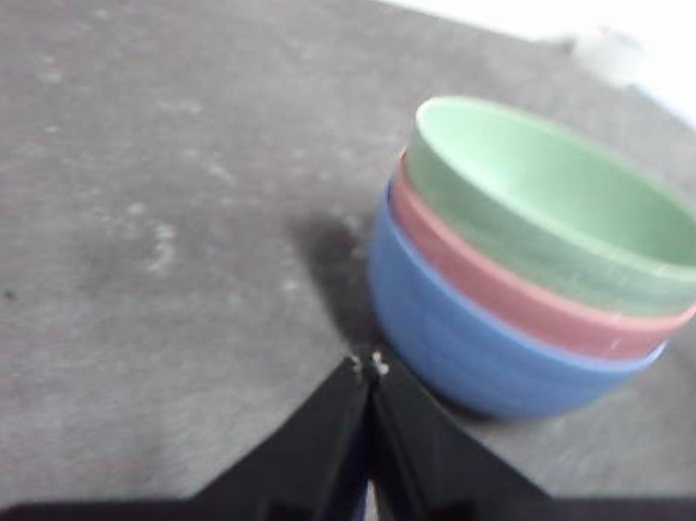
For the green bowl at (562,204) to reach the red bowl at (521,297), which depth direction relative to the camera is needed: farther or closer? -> Closer
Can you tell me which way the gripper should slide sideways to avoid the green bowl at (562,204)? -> Left
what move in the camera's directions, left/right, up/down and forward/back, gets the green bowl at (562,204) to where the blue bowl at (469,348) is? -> Left by 6.6 centimetres, down by 6.3 centimetres and back by 10.1 centimetres
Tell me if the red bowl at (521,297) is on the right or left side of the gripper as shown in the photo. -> Right
